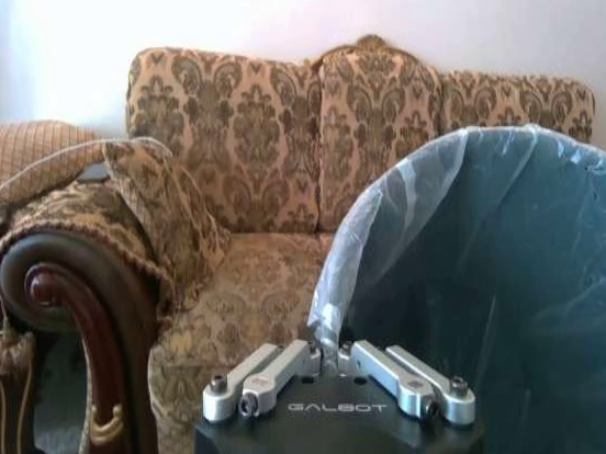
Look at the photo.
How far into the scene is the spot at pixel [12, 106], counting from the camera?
5.0 feet.
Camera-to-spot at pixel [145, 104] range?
4.3 feet.
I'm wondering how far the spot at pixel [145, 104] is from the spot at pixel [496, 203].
4.3 feet.
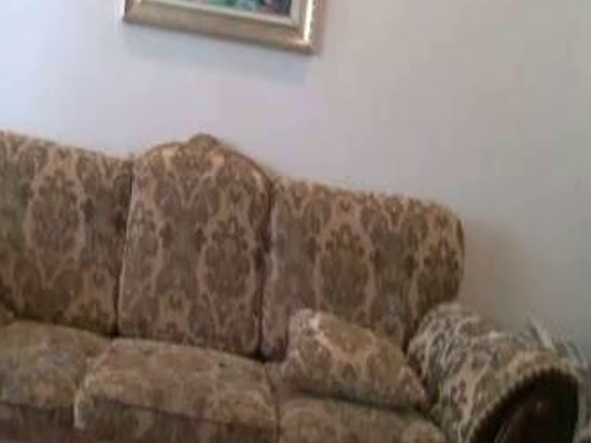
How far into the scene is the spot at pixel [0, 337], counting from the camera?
5.6 feet.
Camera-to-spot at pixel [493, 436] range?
5.4 feet.
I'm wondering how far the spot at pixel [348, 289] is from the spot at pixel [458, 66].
3.0 feet.
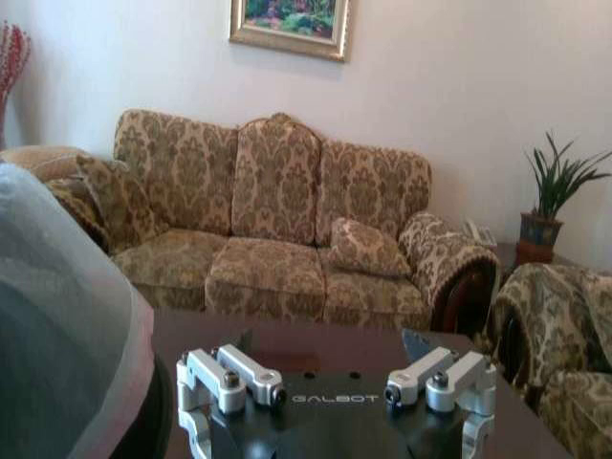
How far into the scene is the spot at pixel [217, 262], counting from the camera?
5.0 feet.
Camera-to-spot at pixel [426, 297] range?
5.0 feet.
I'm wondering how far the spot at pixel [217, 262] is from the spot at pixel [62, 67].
5.3 feet.
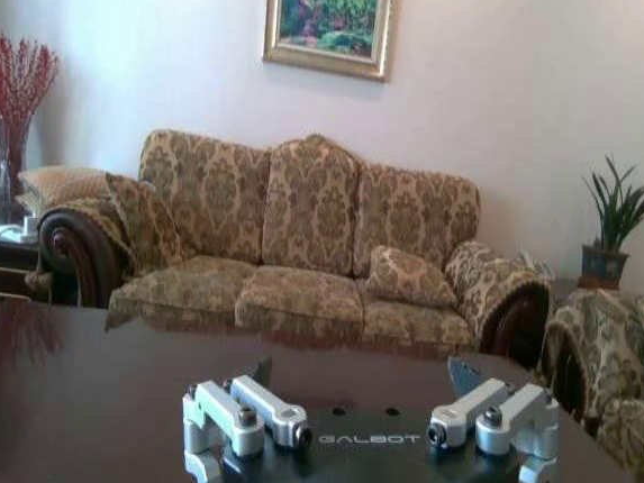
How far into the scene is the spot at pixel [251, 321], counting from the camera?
5.0 feet.
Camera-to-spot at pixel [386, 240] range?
7.0 feet.
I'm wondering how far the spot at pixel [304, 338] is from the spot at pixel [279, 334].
0.3 feet.
